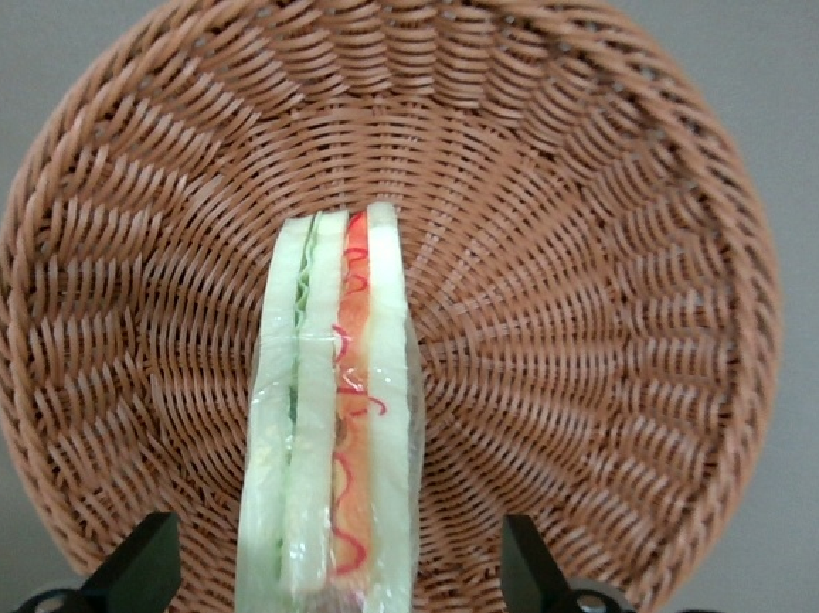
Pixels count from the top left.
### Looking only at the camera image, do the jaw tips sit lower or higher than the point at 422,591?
higher

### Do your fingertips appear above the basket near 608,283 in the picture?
no

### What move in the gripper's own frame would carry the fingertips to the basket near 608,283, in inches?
right by 4.3, up by 2.6, forward by 3.4

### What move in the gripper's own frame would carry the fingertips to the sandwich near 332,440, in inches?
left by 0.1, up by 1.0, back by 0.1

